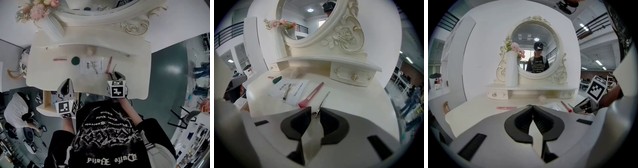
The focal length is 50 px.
Compute the norm of the vector from the surface at (353, 104) to the hair clip @ (322, 102). Report lengths in millimetres. Tell me briefly. Somewhere around 85mm.
Compute the norm of the vector from the surface at (343, 64) to the surface at (309, 92). Report lengths in millimetres. Tell me briefly. Somewhere around 142mm.
Compute the norm of the vector from the surface at (319, 69) to the surface at (361, 99). Report lengths in millimetres. Tell me briefly. Somewhere around 242mm.
Compute the norm of the vector from the surface at (298, 69) to the surface at (308, 94). Report lengths in millimetres. Tell me briefly. Somewhere around 139mm.
Can you tell how far the hair clip @ (322, 102) is from the camera (millimetres)? Tell me briefly. Maybe 126mm.
what depth is the surface at (309, 92) at
Report lengths in millimetres. Tell me briefly. About 155mm.
how far away is the surface at (343, 64) from the camera in this shot
Report lengths in millimetres. Tell me briefly. Maybe 141mm.
